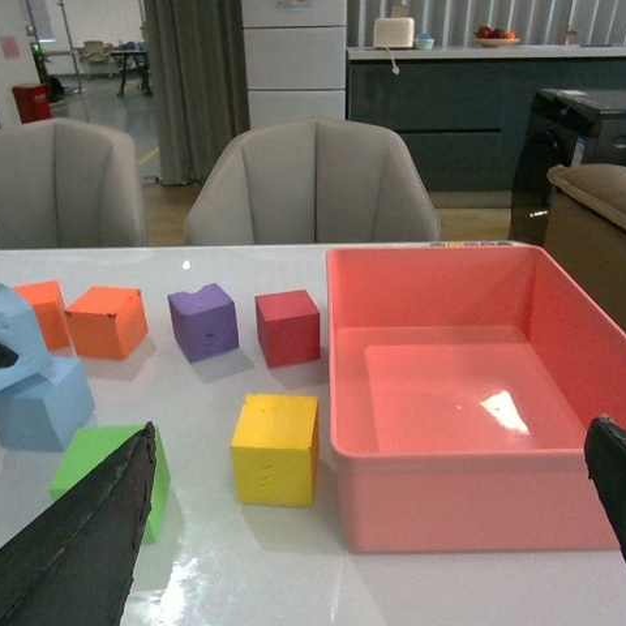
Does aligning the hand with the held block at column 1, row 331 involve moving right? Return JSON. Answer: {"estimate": false}
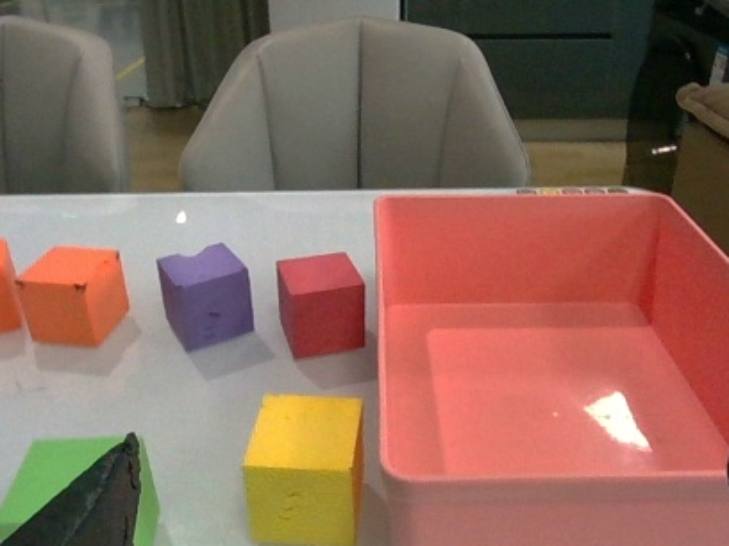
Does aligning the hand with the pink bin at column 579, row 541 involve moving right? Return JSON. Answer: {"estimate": true}
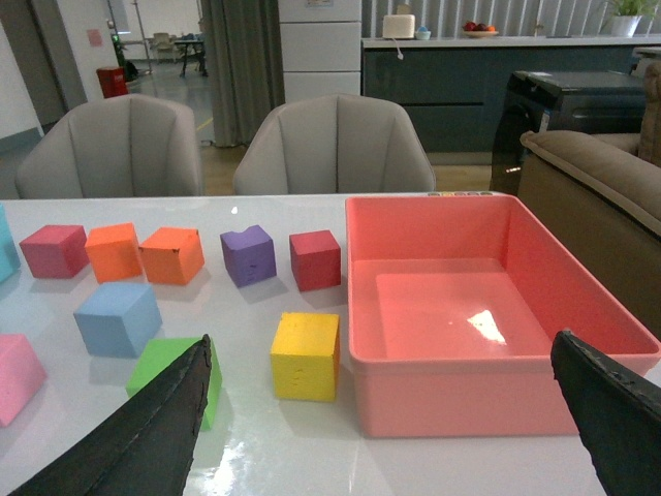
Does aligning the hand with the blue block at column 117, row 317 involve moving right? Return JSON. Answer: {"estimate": false}
